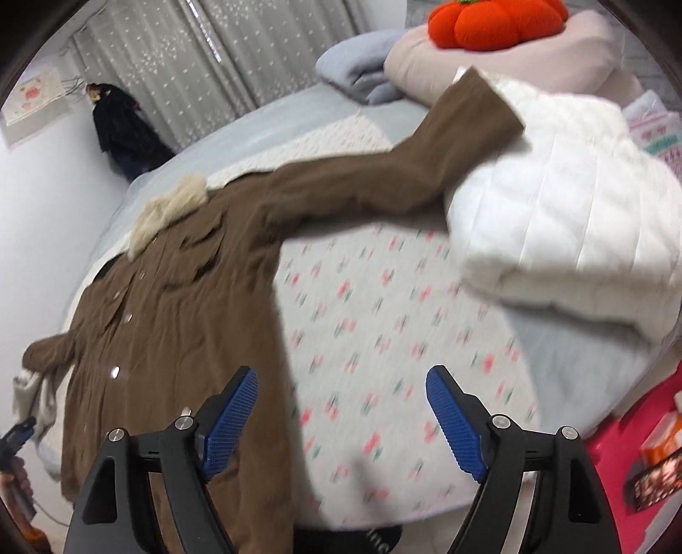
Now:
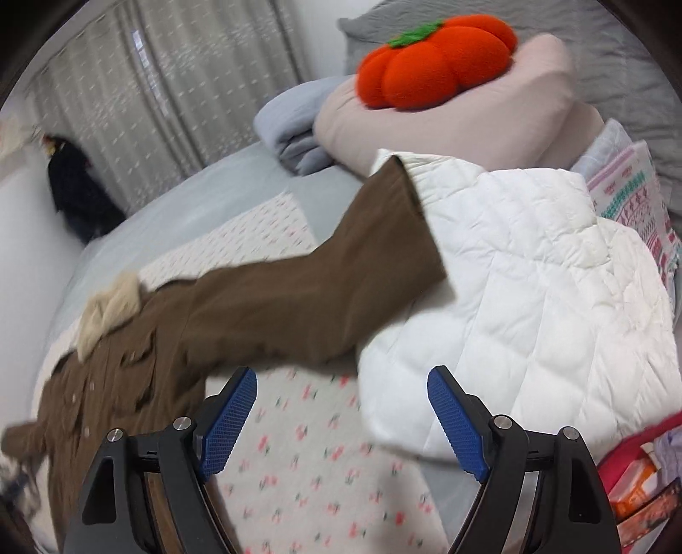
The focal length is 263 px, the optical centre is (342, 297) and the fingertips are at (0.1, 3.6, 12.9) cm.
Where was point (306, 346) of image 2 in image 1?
[398, 196]
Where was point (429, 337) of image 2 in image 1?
[515, 171]
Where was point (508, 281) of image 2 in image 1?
[568, 147]
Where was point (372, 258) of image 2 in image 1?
[459, 130]
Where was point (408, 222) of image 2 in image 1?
[491, 99]
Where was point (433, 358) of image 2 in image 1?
[521, 184]
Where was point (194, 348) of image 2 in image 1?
[276, 209]
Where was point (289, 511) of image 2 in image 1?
[368, 355]
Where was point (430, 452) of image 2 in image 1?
[526, 264]
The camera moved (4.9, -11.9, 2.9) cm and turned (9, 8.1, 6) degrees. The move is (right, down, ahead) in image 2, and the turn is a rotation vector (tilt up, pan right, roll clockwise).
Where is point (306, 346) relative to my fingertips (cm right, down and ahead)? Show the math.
In image 1: (398, 196)
Lens distortion: small
Corrected for the turn = (398, 196) rotated by (-9, -8.1, -6) degrees = (350, 239)
Shift in y = 239 - 346 = -107 px
Pixels from centre = 239 - 297 = -58 px
Depth = (focal length × move down - pixels from centre × move ahead) / shift = (263 × (-11.9) - (-58) × 2.9) / (-107) = (-3129.7 - (-168.2)) / (-107) = -2961.5 / (-107) = 27.7 cm
Right of the camera = (x - centre x) × depth / focal length = (306 - 342) × 27.7 / 263 = -3.8 cm
Down from the camera = (y - centre y) × depth / focal length = (346 - 297) × 27.7 / 263 = 5.2 cm
Offset = (right, down, depth) - fingertips = (-3.8, 5.2, 27.7) - (0.1, 3.6, 12.9) = (-3.9, 1.6, 14.8) cm
Between the fingers? no
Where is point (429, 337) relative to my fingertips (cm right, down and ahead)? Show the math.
In image 1: (515, 171)
Lens distortion: too large to triangulate
Estimated depth ≈ 17.2 cm
Right of the camera ≈ 5.9 cm
Down from the camera ≈ 2.7 cm
Offset = (right, down, depth) - fingertips = (5.9, 2.7, 17.2) - (0.1, 3.6, 12.9) = (5.8, -0.9, 4.3) cm
Between the fingers? no
